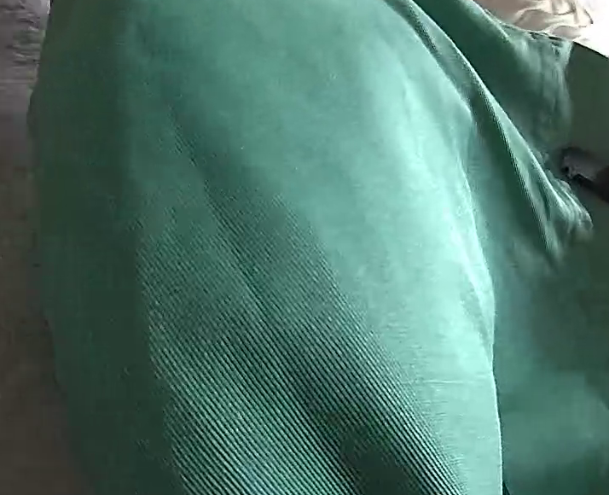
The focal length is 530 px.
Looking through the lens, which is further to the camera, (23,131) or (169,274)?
(23,131)

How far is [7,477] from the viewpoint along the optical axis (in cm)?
15.0

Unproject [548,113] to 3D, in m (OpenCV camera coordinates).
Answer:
(0.108, -0.064, 0.215)

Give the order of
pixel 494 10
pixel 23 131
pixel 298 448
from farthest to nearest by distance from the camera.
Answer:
pixel 494 10 → pixel 23 131 → pixel 298 448

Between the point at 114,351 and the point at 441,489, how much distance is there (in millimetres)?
54

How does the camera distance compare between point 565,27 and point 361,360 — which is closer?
point 361,360

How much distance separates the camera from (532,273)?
0.573 ft

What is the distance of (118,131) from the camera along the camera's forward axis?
0.288 ft

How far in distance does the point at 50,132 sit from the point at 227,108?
36mm

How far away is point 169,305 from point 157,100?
38 millimetres

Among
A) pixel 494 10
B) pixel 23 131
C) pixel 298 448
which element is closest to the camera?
pixel 298 448

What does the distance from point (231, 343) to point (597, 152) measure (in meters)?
0.208

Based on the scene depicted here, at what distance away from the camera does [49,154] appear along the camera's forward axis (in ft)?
0.306

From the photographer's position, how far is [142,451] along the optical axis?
0.069m

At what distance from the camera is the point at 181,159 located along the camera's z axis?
86mm

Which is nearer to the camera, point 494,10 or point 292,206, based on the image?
point 292,206

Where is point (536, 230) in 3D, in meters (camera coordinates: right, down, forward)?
(0.084, -0.008, 0.180)

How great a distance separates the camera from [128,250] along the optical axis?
0.080 metres

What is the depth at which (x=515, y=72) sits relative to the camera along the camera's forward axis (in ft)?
0.711

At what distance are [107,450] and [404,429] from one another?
0.150 ft

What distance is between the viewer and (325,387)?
0.247ft

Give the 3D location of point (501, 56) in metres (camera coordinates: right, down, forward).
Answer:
(0.087, -0.089, 0.217)
